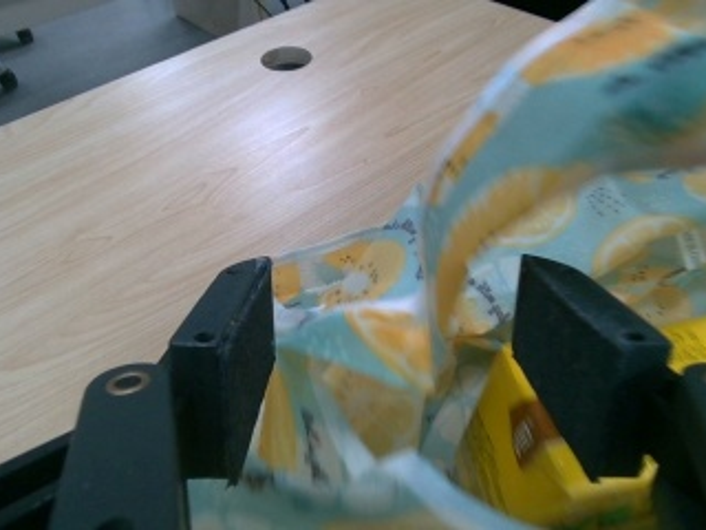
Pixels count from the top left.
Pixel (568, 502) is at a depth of 0.10 m.
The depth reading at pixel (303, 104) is 0.41 m.
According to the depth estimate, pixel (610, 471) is 0.07 m from the camera.
